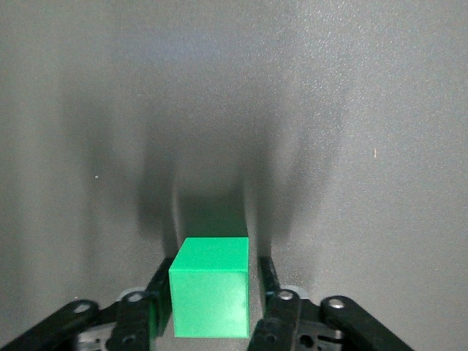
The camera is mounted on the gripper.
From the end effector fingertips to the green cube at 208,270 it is 1.9 inches.
